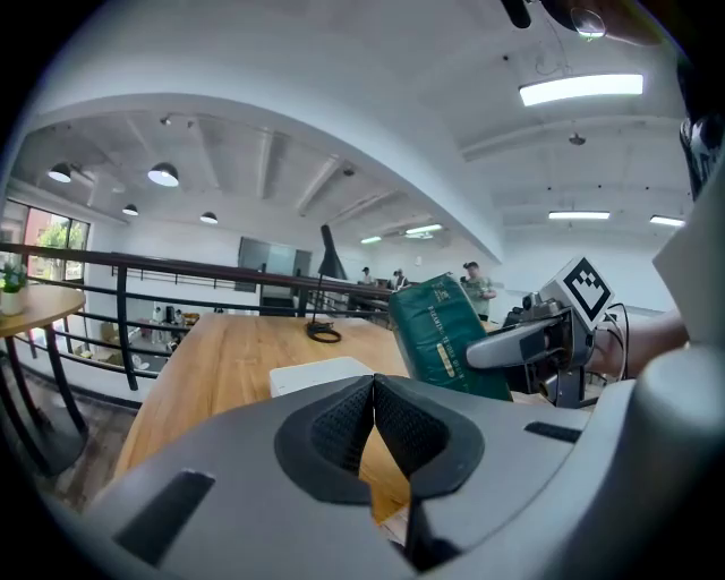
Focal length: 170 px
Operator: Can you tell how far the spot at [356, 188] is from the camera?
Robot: approx. 165.8 in
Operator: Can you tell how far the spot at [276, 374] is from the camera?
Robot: approx. 12.3 in
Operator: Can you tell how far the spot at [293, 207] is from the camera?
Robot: approx. 224.0 in
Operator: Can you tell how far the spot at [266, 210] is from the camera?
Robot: approx. 206.3 in
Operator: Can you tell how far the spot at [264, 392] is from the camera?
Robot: approx. 12.5 in
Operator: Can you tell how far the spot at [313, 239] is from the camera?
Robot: approx. 254.5 in
